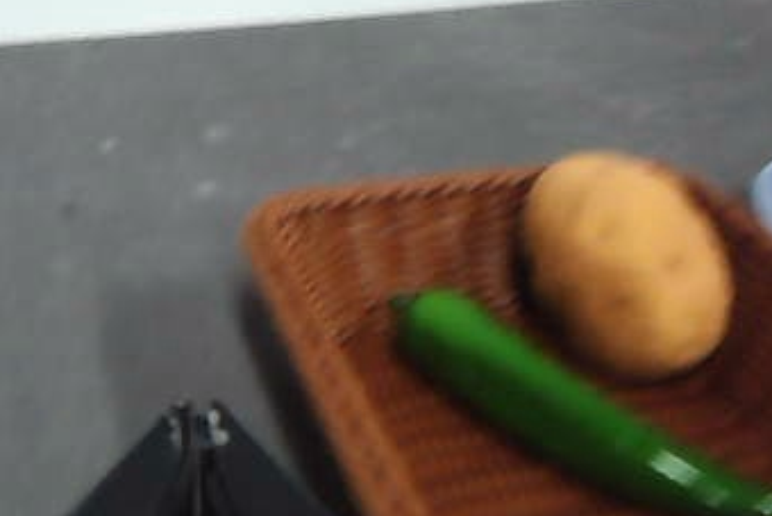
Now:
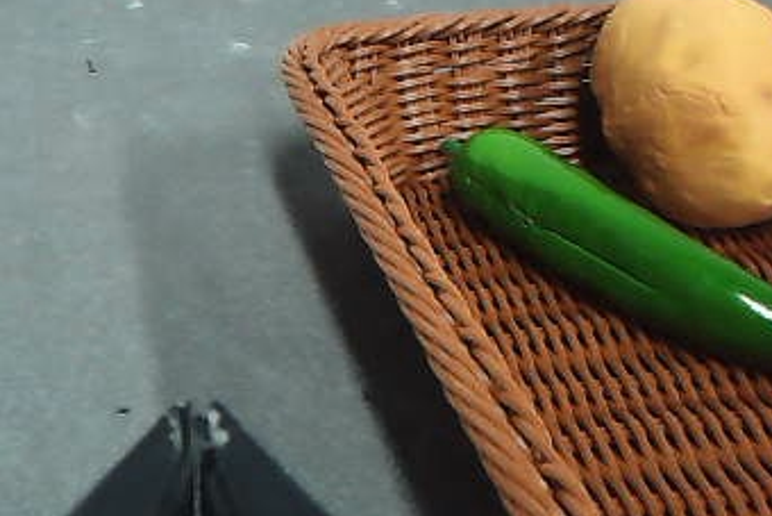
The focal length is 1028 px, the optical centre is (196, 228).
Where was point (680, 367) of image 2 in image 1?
out of view
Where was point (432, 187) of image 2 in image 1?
[381, 338]
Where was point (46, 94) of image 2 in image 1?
[27, 241]
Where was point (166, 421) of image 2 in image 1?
on the gripper
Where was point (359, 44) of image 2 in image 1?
[314, 211]
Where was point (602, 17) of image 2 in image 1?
[530, 182]
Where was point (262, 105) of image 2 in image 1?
[227, 250]
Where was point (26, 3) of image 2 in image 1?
[7, 145]
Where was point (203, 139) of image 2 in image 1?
[173, 286]
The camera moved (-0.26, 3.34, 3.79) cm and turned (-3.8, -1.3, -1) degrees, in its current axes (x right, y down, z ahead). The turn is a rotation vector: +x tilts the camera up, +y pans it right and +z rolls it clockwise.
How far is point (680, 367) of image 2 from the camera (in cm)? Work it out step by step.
Match in image 1: out of view, so can't triangulate
Depth: about 29.8 cm
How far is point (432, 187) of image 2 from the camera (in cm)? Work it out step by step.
Match in image 1: (381, 338)
Lens distortion: small
With the camera's turn undone = (381, 338) rotated by (3.8, 1.3, 1) degrees = (403, 273)
Parallax in y = 273 - 187 = 86 px
Pixels from centre = 273 - 228 = 45 px
Depth = (focal length * move down - pixels from centre * move ahead) / parallax = (1028 * 3.34 - 45 * 3.79) / 86 = (3433.52 - 170.55) / 86 = 3262.97 / 86 = 37.9 cm
